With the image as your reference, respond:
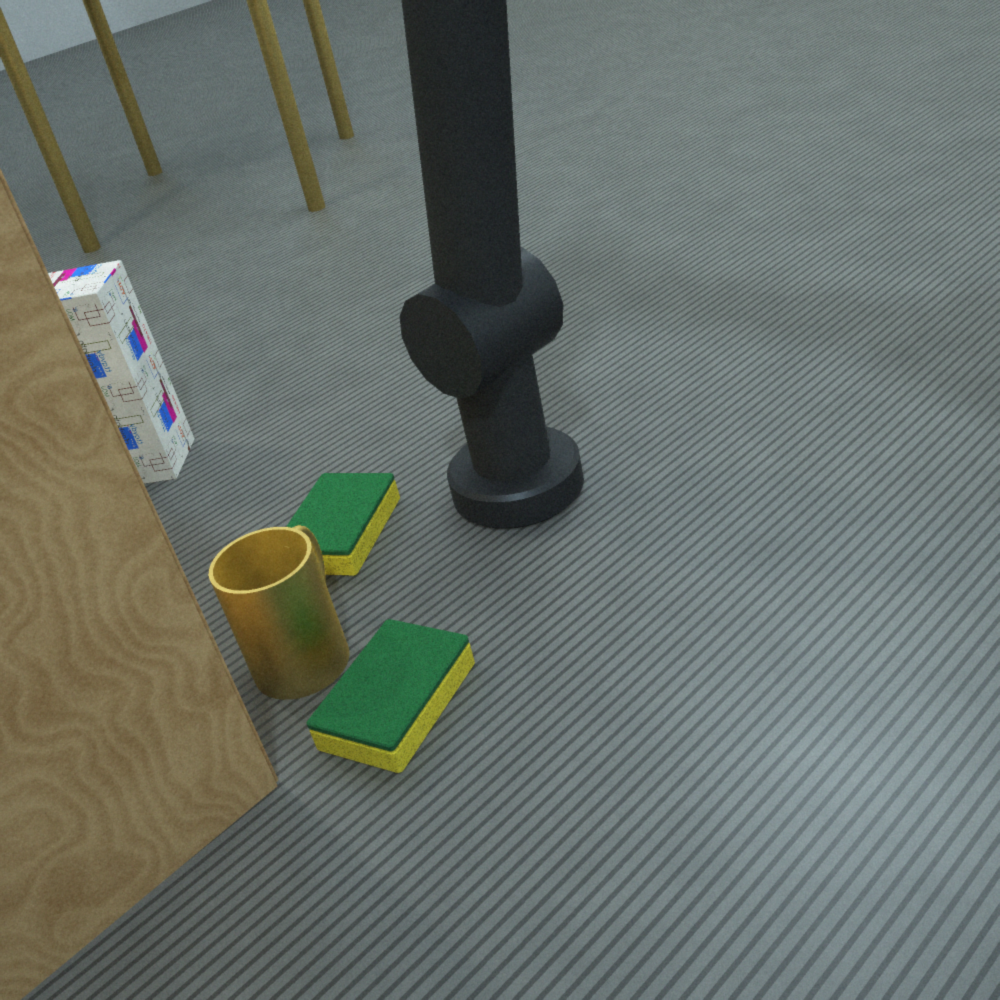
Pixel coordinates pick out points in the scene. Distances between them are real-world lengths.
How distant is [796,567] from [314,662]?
36.4 centimetres

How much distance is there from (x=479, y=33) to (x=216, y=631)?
496 millimetres

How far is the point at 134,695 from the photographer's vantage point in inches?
24.51

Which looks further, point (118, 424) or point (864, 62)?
point (864, 62)

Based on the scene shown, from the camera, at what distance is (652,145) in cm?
165.8

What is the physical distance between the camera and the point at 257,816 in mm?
707

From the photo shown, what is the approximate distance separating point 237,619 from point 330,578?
15.7 centimetres

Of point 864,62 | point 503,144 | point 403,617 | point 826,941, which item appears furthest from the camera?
point 864,62

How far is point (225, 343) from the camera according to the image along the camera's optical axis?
52.95 inches

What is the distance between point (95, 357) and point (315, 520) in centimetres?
28.0

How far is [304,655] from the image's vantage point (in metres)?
0.774

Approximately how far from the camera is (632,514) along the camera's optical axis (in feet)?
2.951

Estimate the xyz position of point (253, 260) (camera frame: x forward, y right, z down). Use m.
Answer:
(1.571, -0.360, -0.349)

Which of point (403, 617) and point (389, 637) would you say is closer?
point (389, 637)

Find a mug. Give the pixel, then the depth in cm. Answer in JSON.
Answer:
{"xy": [282, 613], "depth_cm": 74.9}

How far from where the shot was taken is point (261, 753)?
0.707 metres

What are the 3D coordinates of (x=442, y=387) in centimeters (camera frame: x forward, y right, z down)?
(86.6, -4.6, -9.0)

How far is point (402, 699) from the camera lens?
73.1 cm
